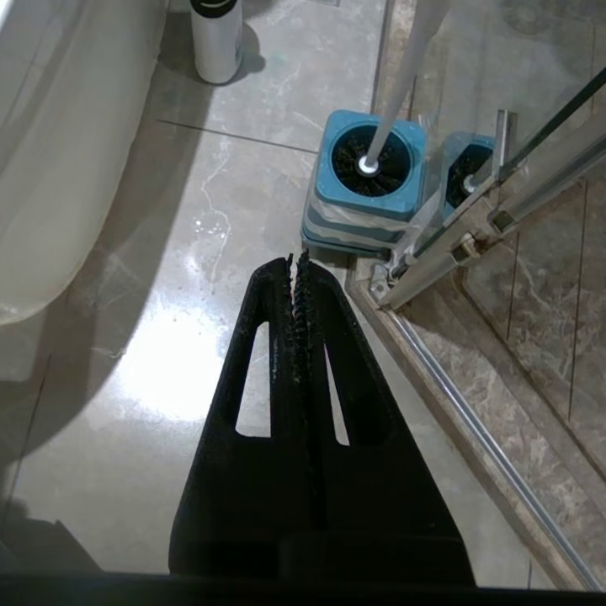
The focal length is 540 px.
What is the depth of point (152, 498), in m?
0.627
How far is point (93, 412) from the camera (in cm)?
64.6
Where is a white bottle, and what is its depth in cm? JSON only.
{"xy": [214, 39], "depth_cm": 65.3}
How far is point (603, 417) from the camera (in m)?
0.637
